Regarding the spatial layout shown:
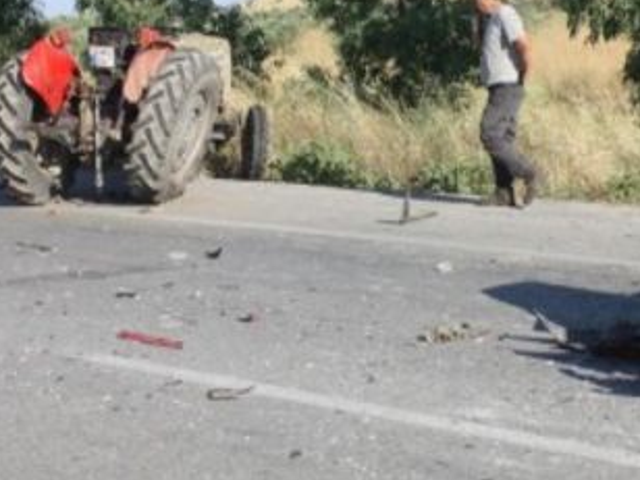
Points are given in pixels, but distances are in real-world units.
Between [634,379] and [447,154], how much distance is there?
7.78 meters

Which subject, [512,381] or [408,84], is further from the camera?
[408,84]

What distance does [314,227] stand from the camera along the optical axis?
38.3 ft

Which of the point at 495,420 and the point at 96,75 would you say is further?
the point at 96,75

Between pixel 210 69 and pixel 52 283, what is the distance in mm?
4056

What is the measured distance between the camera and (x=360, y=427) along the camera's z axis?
246 inches

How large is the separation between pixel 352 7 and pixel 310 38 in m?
17.9

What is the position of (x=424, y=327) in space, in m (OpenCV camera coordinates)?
(0.54, 0.45, 8.01)

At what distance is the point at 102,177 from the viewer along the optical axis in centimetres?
1416

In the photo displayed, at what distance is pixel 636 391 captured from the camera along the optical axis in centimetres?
658

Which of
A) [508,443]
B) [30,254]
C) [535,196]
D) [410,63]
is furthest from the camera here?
[410,63]

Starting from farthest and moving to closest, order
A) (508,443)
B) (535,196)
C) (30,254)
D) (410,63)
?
(410,63) > (535,196) > (30,254) > (508,443)

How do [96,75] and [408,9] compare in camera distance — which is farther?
[408,9]

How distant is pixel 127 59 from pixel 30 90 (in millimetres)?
886

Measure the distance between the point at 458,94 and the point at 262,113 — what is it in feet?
15.2

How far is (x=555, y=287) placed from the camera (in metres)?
8.96

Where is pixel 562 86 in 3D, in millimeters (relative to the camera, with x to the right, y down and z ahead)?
(3980, -2526, 25488)

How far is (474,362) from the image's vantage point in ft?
23.7

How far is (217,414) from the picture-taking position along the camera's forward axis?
21.4 ft

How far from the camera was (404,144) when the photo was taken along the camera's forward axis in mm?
14760

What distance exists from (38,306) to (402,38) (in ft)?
37.2

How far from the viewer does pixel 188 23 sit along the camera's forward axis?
68.4 feet

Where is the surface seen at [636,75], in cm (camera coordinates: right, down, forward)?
(353, -182, 1718)
